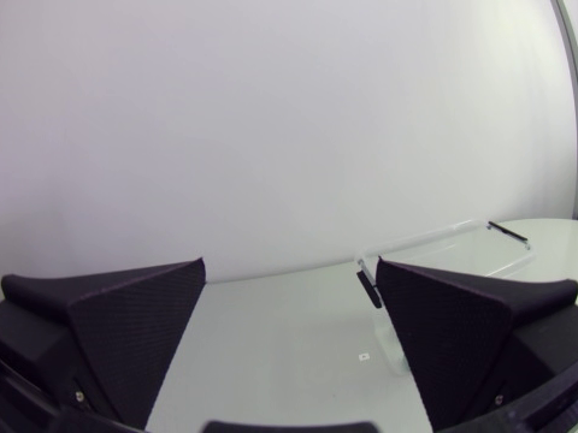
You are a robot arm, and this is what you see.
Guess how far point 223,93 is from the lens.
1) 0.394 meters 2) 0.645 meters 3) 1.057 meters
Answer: 2
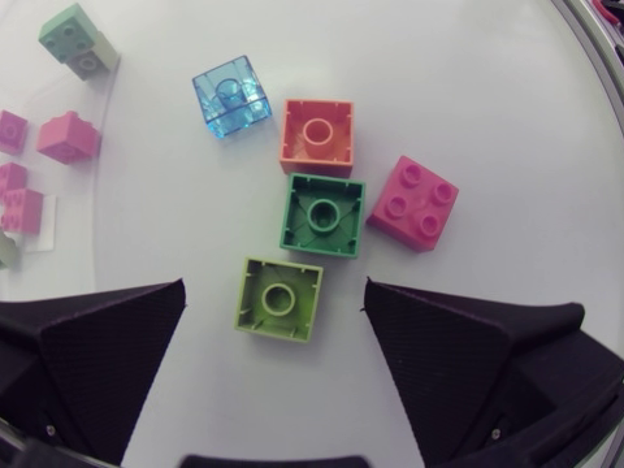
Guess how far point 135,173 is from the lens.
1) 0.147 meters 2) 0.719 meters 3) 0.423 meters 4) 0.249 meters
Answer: 1
